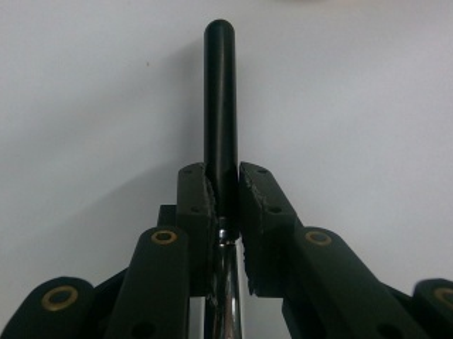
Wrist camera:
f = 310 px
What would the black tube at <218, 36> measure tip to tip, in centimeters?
About 6.4 centimeters.
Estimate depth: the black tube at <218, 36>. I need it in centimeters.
Its depth is about 9.4 centimeters.
